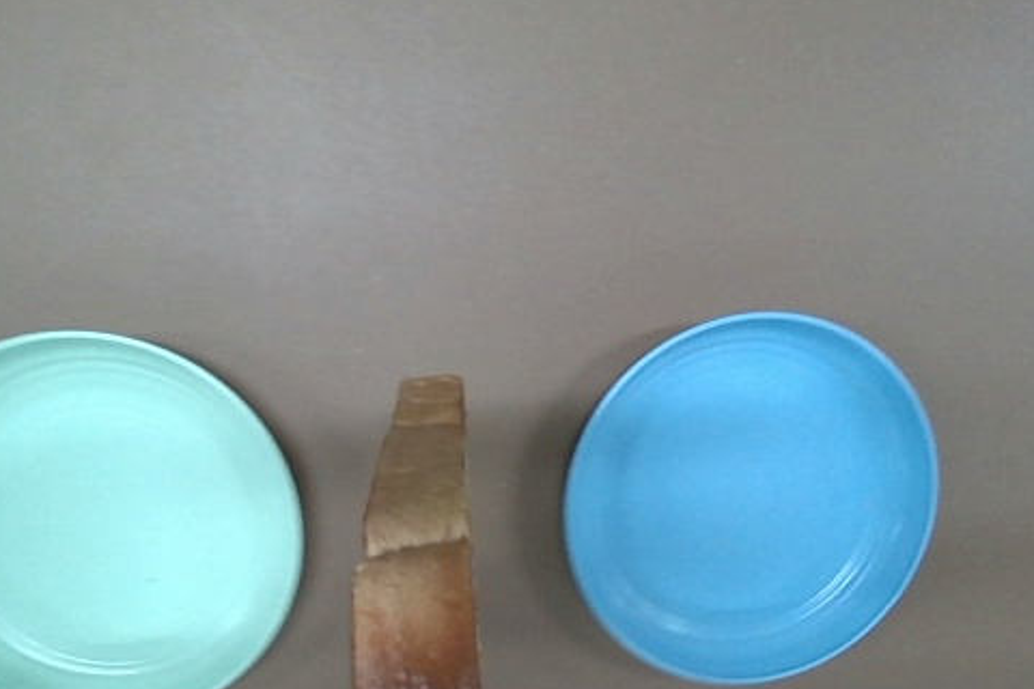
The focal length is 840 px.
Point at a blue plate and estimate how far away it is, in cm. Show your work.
Location: (750, 496)
Endpoints: (565, 498), (938, 498)
Size in pixels = 938 - 565 = 373 px
Physical size: about 20.1 cm
Distance from the camera = focal length * physical size / size in pixels = 840 * 20.1 / 373 = 45.3 cm
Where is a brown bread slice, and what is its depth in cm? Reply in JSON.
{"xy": [416, 606], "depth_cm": 12.1}
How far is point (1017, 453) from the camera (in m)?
0.463
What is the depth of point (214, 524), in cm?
42.3
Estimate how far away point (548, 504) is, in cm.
44.4
